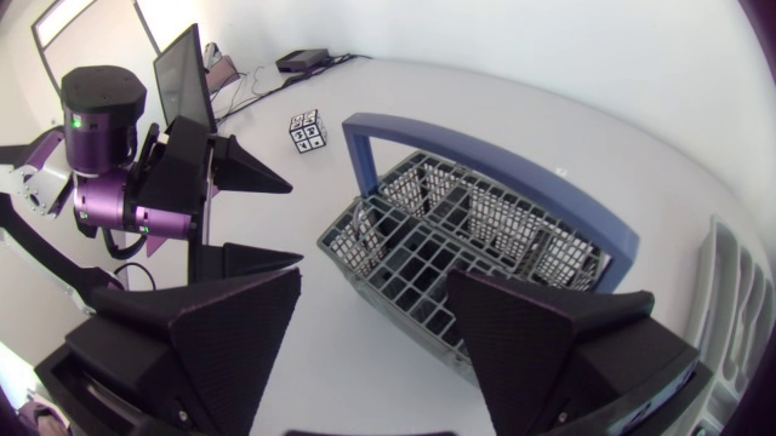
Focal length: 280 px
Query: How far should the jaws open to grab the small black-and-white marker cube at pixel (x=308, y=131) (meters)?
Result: The width of the small black-and-white marker cube at pixel (x=308, y=131) is 0.067 meters.
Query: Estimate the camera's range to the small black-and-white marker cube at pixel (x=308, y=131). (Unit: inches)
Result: From the lens, the small black-and-white marker cube at pixel (x=308, y=131) is about 20.7 inches away.
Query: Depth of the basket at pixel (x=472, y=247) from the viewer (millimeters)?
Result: The basket at pixel (x=472, y=247) is at a depth of 202 millimeters.
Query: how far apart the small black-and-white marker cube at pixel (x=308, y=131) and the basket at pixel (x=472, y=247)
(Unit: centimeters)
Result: A string stretched from the small black-and-white marker cube at pixel (x=308, y=131) to the basket at pixel (x=472, y=247) would measure 42.6 centimeters.
